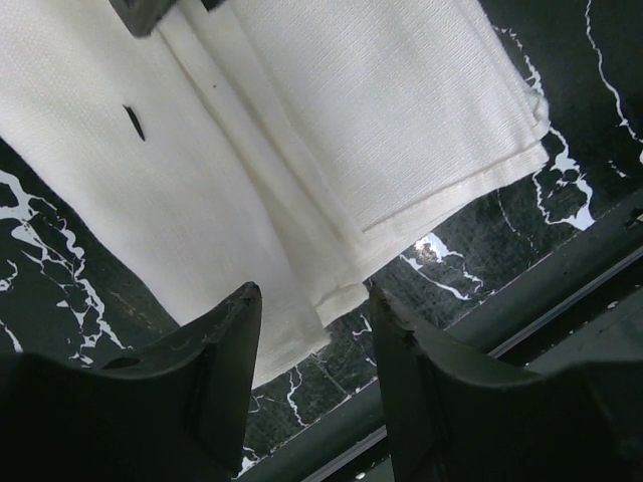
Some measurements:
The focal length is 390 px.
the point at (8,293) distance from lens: 168 millimetres
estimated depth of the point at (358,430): 206 millimetres
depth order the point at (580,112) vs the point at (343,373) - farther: the point at (343,373)
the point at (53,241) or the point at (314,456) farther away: the point at (314,456)
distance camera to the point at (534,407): 43 millimetres
